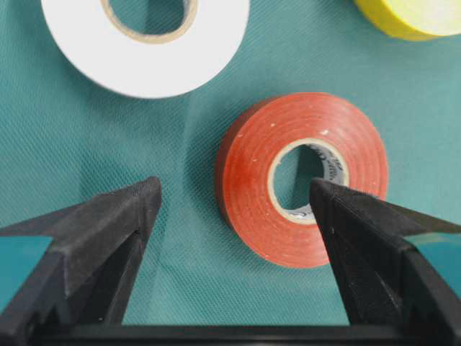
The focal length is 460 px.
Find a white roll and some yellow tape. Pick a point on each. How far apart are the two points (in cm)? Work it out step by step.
White roll: at (137, 65), depth: about 16.9 cm
Yellow tape: at (407, 19), depth: about 19.6 cm
Gap across the image: about 11.4 cm
Depth gap = 19.6 - 16.9 = 2.7 cm
Straight-line distance = sqrt(gap across the image^2 + depth gap^2) = sqrt(11.4^2 + 2.7^2) = 11.7 cm
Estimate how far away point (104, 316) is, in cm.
12.5
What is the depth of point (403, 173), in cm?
22.3
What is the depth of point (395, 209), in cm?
11.8
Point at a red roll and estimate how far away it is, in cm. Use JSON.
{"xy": [322, 122], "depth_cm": 19.0}
